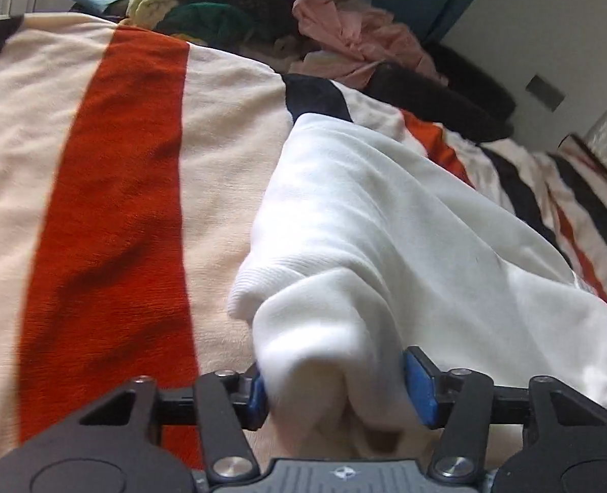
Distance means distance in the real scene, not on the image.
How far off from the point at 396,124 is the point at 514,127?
1.250m

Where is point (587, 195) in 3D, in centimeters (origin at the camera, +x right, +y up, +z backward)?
(65.2, 12.9, -69.1)

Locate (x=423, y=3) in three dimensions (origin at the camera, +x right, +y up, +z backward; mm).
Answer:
(551, 1224, -1528)

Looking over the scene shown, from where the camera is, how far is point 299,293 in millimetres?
119

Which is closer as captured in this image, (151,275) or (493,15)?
(151,275)

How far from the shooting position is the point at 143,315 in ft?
0.563

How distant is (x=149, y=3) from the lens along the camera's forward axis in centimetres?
85.2

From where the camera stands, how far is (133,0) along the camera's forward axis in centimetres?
85.1

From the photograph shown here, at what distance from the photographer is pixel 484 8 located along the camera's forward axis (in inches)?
57.98

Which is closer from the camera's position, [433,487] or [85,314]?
[433,487]

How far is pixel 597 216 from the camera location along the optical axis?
0.649 meters

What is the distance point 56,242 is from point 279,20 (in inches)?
42.44

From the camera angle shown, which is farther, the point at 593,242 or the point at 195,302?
the point at 593,242

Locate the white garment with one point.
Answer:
(393, 227)

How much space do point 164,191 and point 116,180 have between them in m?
0.034

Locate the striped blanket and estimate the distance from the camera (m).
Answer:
[103, 196], 0.208 m

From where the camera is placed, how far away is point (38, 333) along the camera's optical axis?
137 mm

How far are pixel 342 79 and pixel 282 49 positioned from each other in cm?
20.5

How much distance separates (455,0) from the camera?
153.6cm
